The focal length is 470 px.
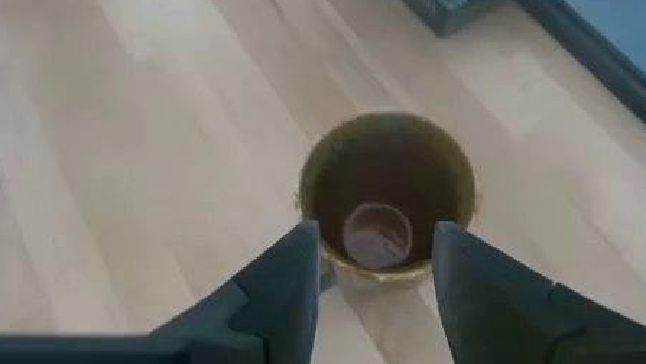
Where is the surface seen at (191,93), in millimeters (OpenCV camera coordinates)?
(-117, -80, 418)

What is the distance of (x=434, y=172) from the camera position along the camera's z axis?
0.291 meters

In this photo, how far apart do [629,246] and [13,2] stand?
1.976ft

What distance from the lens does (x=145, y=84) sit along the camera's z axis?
424 millimetres

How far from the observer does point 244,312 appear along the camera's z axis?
0.216 feet

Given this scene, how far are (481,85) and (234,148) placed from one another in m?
0.220

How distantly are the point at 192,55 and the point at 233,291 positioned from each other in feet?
1.310

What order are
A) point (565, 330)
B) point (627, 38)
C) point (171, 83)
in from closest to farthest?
point (565, 330), point (171, 83), point (627, 38)

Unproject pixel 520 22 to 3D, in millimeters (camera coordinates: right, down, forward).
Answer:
(184, -148, 426)

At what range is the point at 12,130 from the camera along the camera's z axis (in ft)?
1.357

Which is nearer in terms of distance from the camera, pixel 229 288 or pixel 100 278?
pixel 229 288

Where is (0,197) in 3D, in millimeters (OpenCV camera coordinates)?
(-267, 12, 390)

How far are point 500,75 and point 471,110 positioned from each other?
45 mm

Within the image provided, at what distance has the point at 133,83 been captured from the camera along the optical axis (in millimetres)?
425

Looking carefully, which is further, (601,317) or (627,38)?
(627,38)

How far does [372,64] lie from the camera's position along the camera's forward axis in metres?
0.418

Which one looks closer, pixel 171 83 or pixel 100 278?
pixel 100 278

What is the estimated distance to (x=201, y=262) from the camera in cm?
36.1

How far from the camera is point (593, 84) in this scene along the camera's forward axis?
39.9 centimetres

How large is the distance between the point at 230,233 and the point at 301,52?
177 mm

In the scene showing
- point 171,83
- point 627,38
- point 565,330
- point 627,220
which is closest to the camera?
point 565,330

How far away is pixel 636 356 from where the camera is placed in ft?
0.153

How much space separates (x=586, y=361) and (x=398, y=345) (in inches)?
11.57
